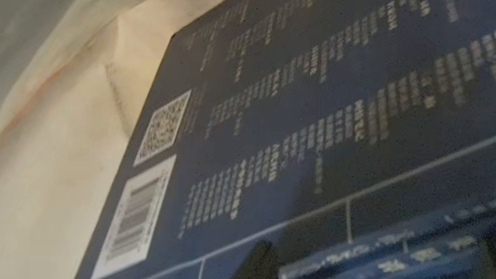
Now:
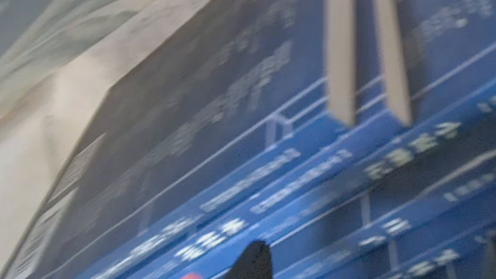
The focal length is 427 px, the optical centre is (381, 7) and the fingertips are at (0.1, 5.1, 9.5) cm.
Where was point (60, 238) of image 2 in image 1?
[178, 217]
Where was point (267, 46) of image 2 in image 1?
[486, 14]
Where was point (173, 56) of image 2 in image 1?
[278, 8]
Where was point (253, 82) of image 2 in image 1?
[483, 62]
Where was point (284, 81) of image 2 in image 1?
out of view
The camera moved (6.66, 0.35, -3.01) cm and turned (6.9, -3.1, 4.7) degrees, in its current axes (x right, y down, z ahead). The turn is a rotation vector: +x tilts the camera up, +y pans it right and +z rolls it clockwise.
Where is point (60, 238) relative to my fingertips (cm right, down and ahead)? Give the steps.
Match in image 1: (178, 217)
Lens distortion: small
Without the rotation = (178, 217) rotated by (-6.9, 3.1, -4.7) degrees = (213, 295)
Disparity in x = 213 − 60 = 153 px
Pixels from centre = 213 − 381 = -168 px
Depth = (focal length × move right − pixels from centre × move ahead) ÷ disparity = (427 × 6.66 − (-168) × (-3.01)) ÷ 153 = (2843.82 − 505.68) ÷ 153 = 2338.14 ÷ 153 = 15.3 cm
Right of the camera ≈ -11.6 cm
Down from the camera ≈ 7.8 cm
Offset = (right, down, depth) − fingertips = (-11.6, 7.8, 15.3) − (0.1, 5.1, 9.5) = (-11.7, 2.7, 5.8) cm
Would closing now pinch that exact spot? no
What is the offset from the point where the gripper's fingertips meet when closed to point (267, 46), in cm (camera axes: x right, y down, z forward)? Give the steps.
Match in image 1: (486, 14)
Lens distortion: small
Without the rotation = (486, 14) rotated by (-6.9, 3.1, -4.7) degrees = (514, 56)
Disparity in x = 514 − 267 = 247 px
Pixels from centre = 514 − 381 = 133 px
Depth = (focal length × move right − pixels from centre × move ahead) ÷ disparity = (427 × 6.66 − 133 × (-3.01)) ÷ 247 = (2843.82 − (-400.33)) ÷ 247 = 3244.15 ÷ 247 = 13.1 cm
Right of the camera = (x − centre x) × depth ÷ focal length = (267 − 381) × 13.1 ÷ 427 = -3.5 cm
Down from the camera = (y − centre y) × depth ÷ focal length = (46 − 7) × 13.1 ÷ 427 = 1.2 cm
Offset = (right, down, depth) − fingertips = (-3.5, 1.2, 13.1) − (0.1, 5.1, 9.5) = (-3.6, -3.9, 3.6) cm
Would closing now pinch that exact spot? no
